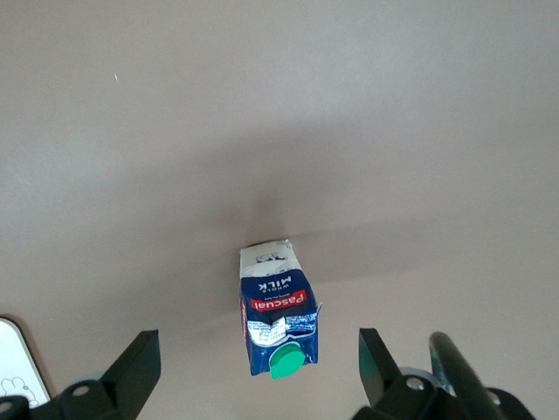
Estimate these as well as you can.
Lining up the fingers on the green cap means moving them 19 millimetres to the right and 95 millimetres down.
